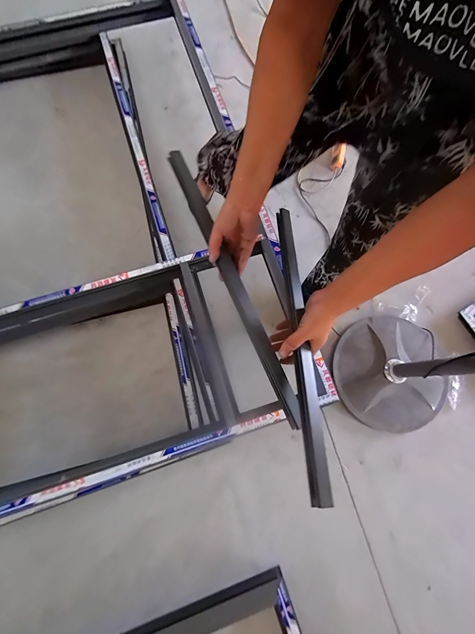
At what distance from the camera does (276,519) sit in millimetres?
1016

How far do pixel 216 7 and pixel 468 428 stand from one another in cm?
253.1

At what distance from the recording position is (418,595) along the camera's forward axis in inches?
37.36

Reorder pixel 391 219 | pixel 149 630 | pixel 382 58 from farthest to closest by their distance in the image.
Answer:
pixel 149 630 > pixel 391 219 > pixel 382 58

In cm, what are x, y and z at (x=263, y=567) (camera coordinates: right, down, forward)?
(8.7, 83.7, 95.7)

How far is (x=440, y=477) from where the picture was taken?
1.088 meters

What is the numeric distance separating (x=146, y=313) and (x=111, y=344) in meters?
0.193

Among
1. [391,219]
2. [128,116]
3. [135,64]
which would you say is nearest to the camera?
[391,219]

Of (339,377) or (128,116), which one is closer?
(339,377)

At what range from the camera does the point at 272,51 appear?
0.358 metres

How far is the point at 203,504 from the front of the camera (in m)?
1.014

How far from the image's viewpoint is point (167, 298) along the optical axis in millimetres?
1146

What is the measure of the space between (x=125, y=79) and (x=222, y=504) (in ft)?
6.603

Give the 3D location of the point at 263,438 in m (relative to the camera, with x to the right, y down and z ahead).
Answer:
(0.101, 0.464, 1.097)

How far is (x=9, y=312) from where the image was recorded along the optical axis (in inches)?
39.73

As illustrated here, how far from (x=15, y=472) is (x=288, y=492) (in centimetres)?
110.8

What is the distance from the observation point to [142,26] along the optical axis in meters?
1.509

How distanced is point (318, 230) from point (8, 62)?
1769 millimetres

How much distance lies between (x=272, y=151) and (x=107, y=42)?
5.434 ft

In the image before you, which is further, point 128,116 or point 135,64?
point 135,64

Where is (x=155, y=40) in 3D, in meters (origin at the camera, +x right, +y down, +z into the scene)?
(-0.440, -1.487, 1.541)

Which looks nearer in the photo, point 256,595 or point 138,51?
point 256,595

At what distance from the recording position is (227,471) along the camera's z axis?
3.483 feet
